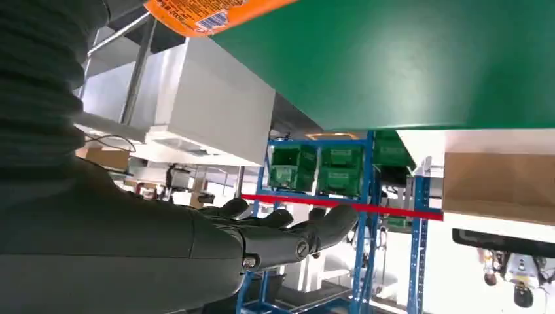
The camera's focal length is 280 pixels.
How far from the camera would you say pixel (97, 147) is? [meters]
approximately 1.37 m
